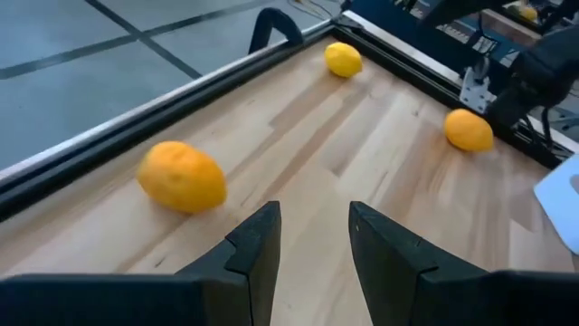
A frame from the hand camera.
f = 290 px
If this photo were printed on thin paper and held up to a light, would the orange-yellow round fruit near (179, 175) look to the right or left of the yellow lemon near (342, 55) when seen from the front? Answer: Left.
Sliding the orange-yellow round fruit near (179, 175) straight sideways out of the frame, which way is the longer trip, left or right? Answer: Right.
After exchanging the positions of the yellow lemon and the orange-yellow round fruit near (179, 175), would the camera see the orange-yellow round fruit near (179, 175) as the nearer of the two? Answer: No.
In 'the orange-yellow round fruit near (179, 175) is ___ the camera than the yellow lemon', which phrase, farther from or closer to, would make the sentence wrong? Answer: Farther from.
